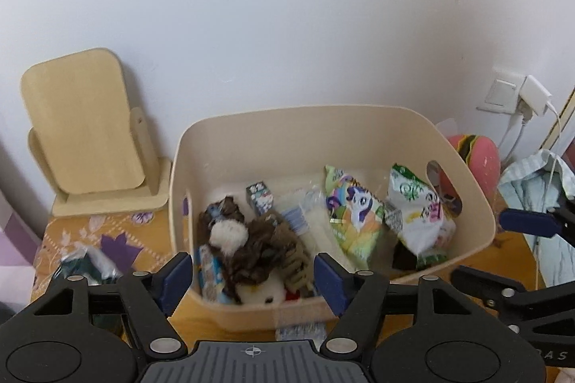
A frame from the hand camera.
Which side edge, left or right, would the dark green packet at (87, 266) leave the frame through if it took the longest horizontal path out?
right
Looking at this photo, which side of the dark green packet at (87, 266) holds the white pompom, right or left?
right
